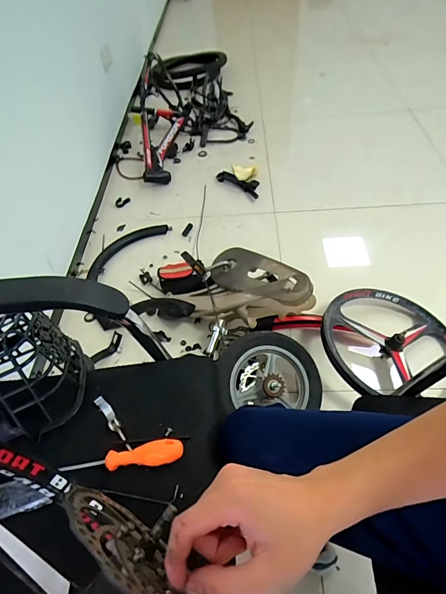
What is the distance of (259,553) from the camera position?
244 millimetres

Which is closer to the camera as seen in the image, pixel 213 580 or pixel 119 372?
pixel 213 580

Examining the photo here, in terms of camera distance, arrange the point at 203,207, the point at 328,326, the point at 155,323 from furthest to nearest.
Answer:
the point at 203,207
the point at 155,323
the point at 328,326

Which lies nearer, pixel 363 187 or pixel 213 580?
pixel 213 580

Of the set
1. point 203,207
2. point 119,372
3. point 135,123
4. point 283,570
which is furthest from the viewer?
point 135,123

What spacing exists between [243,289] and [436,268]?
1.017m

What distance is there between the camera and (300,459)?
42.6 centimetres

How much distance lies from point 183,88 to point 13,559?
220.2 centimetres

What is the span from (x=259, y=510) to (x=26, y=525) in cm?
38.3

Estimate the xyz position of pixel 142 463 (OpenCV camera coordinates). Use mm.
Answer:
(-110, 227, 486)

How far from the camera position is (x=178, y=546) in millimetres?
245

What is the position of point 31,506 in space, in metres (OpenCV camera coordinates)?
(-0.256, 0.280, 0.475)

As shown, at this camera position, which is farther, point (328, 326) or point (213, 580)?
point (328, 326)

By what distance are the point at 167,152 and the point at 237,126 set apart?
412mm

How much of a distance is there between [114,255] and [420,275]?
1.326m

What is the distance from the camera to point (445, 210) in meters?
1.413

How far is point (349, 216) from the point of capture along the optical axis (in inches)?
63.77

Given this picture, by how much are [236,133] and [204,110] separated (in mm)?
241

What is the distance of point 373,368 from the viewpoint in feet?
3.491

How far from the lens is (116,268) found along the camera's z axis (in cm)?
133.6

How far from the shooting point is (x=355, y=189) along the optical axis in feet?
5.135

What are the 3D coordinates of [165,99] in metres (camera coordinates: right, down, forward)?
(-0.310, -1.075, 1.935)

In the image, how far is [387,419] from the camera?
17.90 inches
